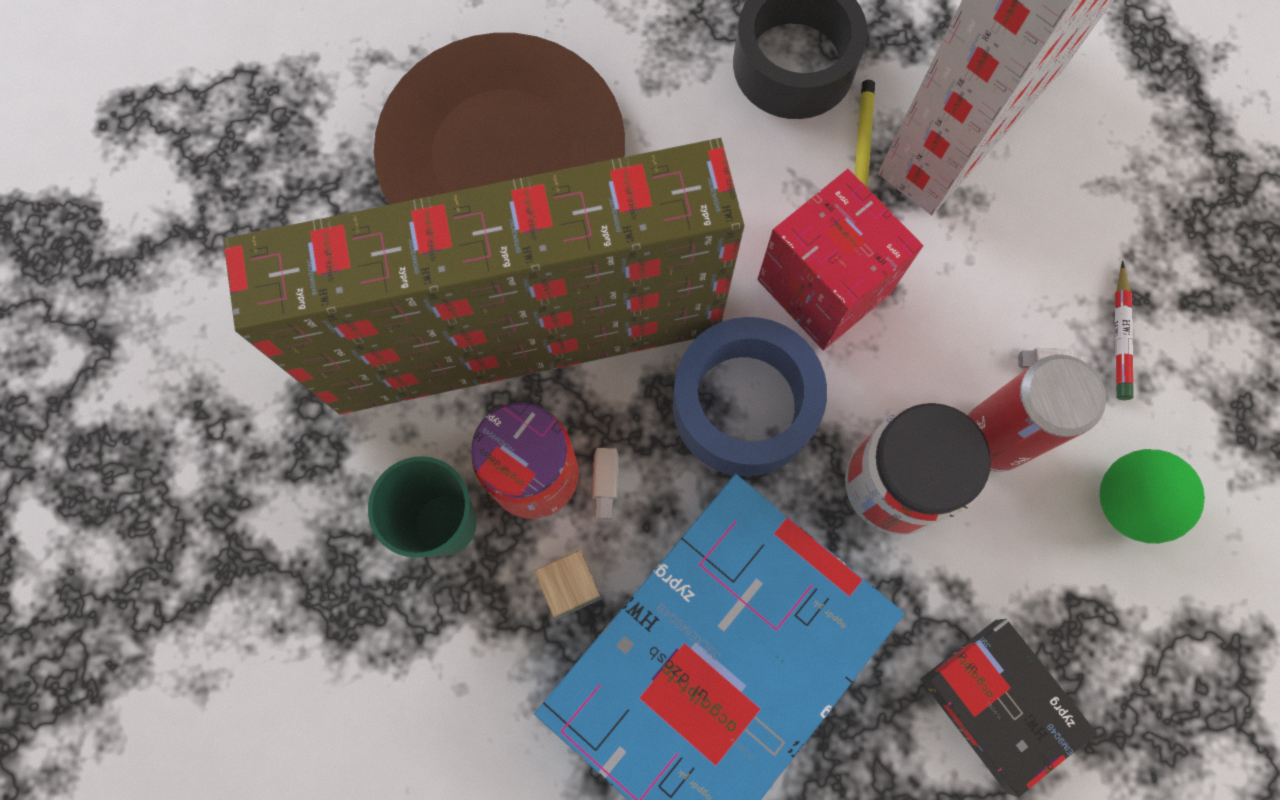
Operator: Find the distance between the plug at [605, 481] and the marker at [1124, 338]. (Unit: cm) A rough figure will do.
Robot: ~41 centimeters
Operator: what is distance of the marker at [1124, 338] to the camera
(Unit: cm) A rough figure will do.
Robot: ~77 centimeters
Operator: Does the block at [567, 584] fall at a range of less than 100 centimeters from the camera?
Robot: yep
Operator: What's the spatial distance between pixel [311, 207] and the block at [567, 584], in cm? A rough figure will do.
Robot: ~37 centimeters
Operator: I'd like the distance from the camera to the plate at [493, 117]. (Unit: cm) A rough figure will do.
Robot: ~83 centimeters
